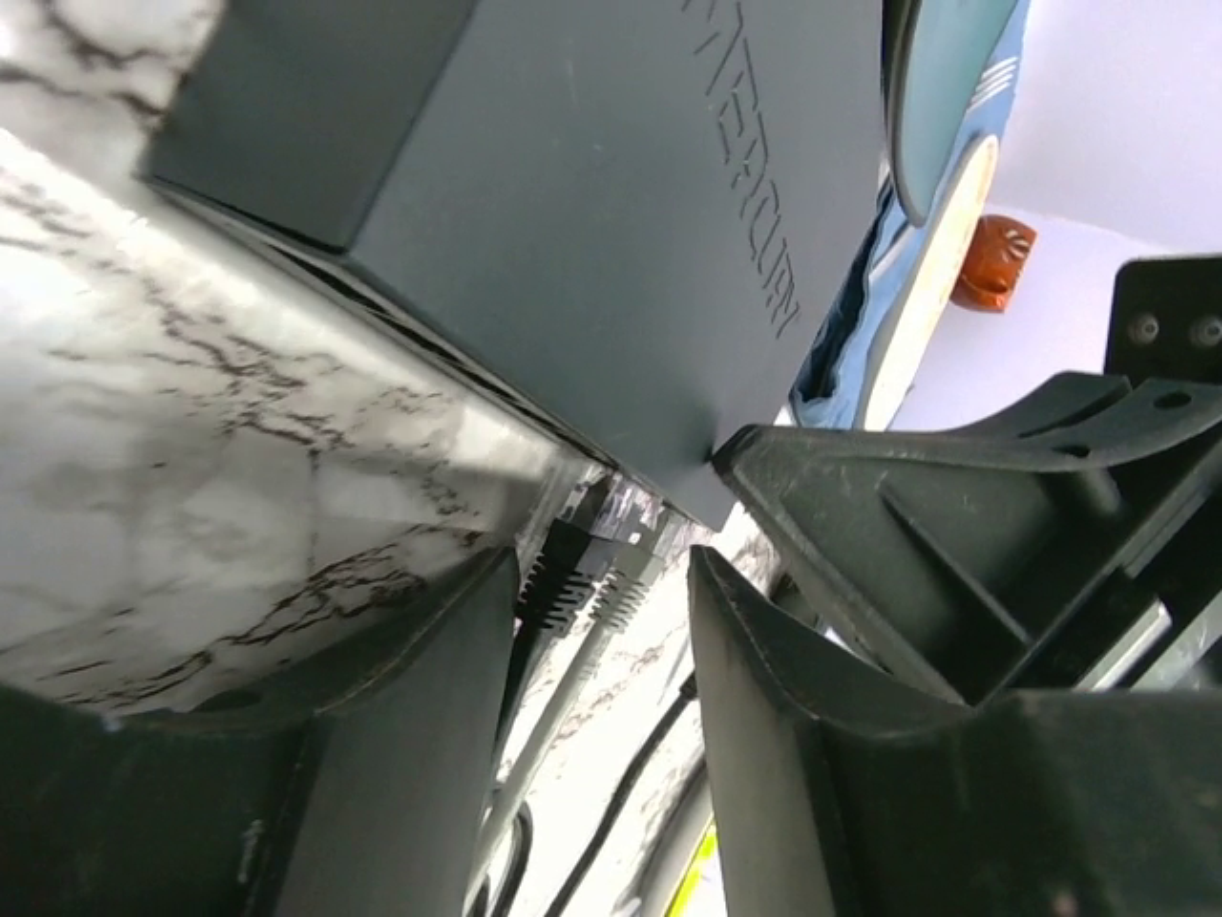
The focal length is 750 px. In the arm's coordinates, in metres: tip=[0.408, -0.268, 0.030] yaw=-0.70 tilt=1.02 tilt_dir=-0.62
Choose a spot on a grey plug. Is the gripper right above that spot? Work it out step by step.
Grey plug: at (627, 568)
Spot straight below the gripper: (573, 556)
Gap right in the picture ≈ 0.016 m
Gap up in the picture ≈ -0.021 m
Picture right, in the arm's axes = (cos(yaw), sin(yaw)) = (cos(-0.70), sin(-0.70)) = (0.765, -0.644)
Picture up, in the arm's axes = (-sin(yaw), cos(yaw)) = (0.644, 0.765)
Move = gap right * picture right + gap up * picture up = 0.016 * (0.765, -0.644) + (-0.021) * (0.644, 0.765) = (-0.001, -0.026) m
Target = tip + move = (0.408, -0.268) + (-0.001, -0.026) = (0.407, -0.294) m
Distance to move = sqrt((-0.001)^2 + (-0.026)^2) = 0.026 m
Lined up (within 0.02 m)? 0.026 >= 0.02, so no
